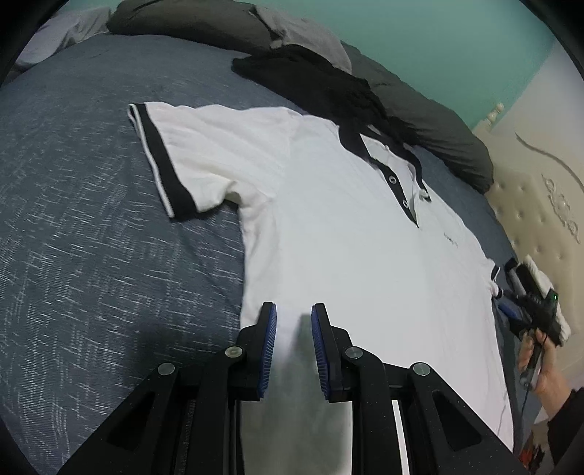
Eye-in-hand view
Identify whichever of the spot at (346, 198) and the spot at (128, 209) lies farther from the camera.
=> The spot at (346, 198).
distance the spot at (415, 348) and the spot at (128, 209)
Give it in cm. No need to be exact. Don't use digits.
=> Twenty-six centimetres.
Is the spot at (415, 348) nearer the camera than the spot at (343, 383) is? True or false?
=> False.
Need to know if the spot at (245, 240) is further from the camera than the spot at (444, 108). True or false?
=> False.
